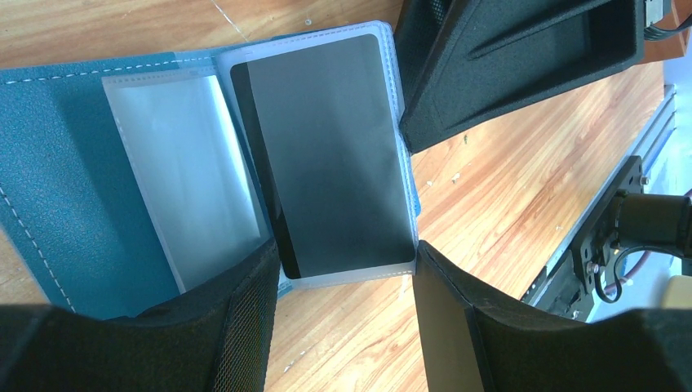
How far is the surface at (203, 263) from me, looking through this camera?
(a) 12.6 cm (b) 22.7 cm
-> (a)
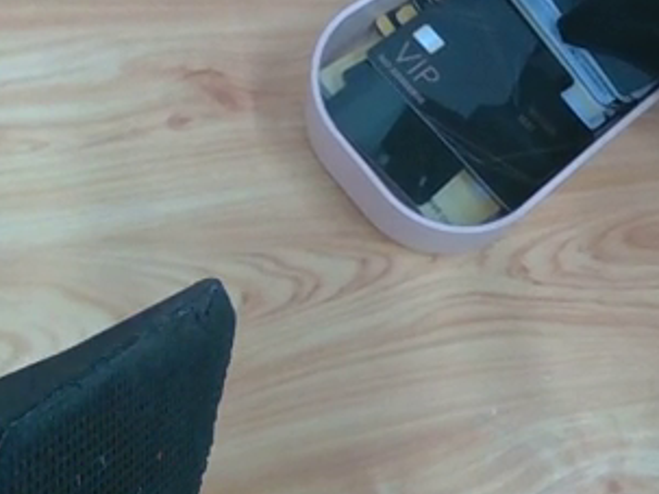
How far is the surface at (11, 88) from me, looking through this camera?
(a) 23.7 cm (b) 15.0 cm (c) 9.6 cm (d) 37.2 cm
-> (d)
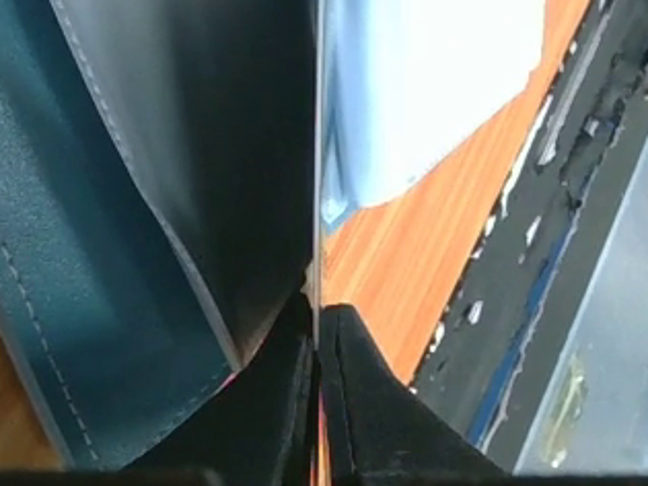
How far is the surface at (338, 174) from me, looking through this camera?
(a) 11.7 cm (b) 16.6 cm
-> (b)
